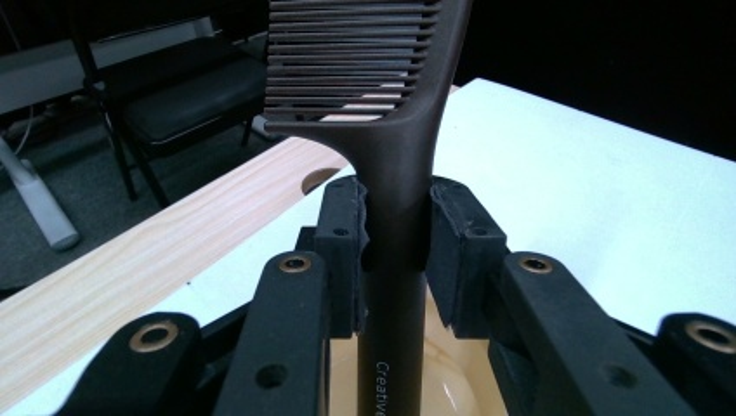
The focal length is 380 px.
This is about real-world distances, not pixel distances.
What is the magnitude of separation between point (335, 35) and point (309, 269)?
0.203 feet

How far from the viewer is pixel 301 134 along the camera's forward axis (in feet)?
0.33

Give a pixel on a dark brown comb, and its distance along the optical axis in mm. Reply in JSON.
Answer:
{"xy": [382, 96], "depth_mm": 98}

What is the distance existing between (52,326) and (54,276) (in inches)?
1.78

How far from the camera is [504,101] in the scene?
1.393 ft

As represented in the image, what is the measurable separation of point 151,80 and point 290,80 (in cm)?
97.4

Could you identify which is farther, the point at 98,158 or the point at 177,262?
the point at 98,158

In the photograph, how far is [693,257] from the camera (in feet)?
0.88

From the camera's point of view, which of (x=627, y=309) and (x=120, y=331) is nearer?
(x=120, y=331)

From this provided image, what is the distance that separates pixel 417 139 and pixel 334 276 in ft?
0.14

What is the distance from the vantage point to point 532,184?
0.32 meters

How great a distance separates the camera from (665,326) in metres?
0.06

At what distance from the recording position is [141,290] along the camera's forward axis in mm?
266

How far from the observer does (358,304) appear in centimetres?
8.4

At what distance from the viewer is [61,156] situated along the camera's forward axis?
138.0cm

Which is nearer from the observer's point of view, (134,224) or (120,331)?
(120,331)

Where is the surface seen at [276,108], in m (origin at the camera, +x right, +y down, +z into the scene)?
(-0.025, -0.027, 0.102)

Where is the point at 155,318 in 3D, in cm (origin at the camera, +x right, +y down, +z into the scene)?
(-3.7, 1.9, 6.4)
